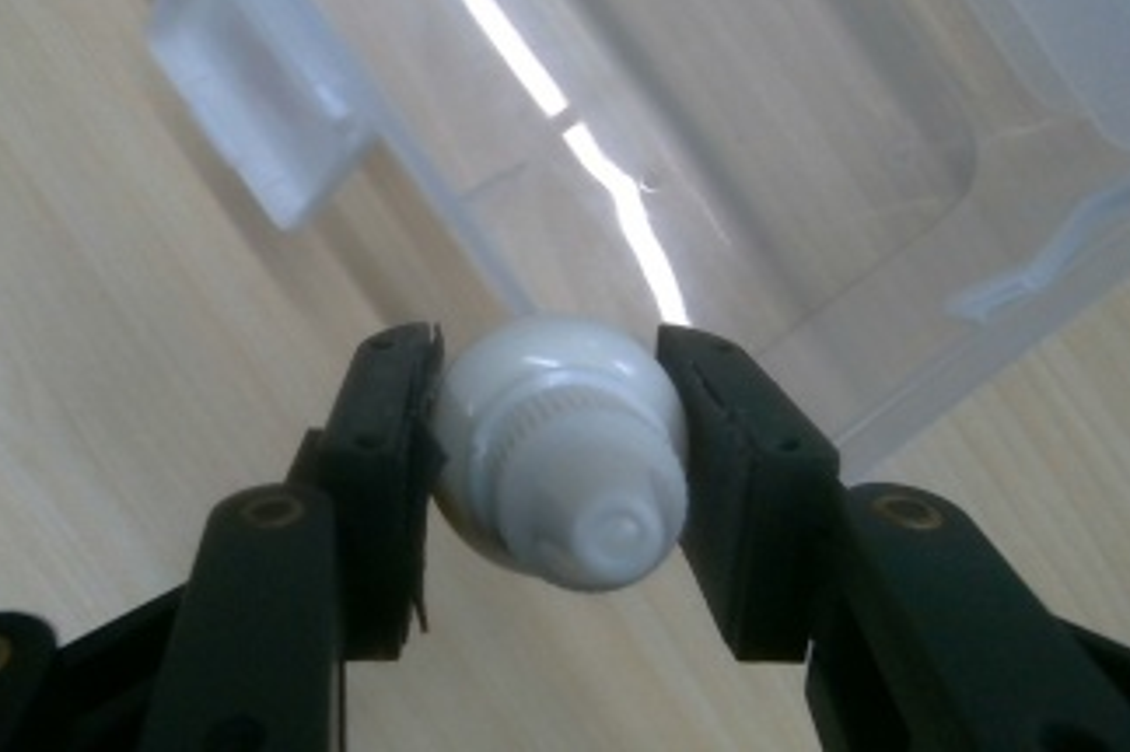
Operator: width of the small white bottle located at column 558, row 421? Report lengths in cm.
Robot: Looks like 2.5 cm.
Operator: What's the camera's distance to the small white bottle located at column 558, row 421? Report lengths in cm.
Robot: Estimated at 7.6 cm.
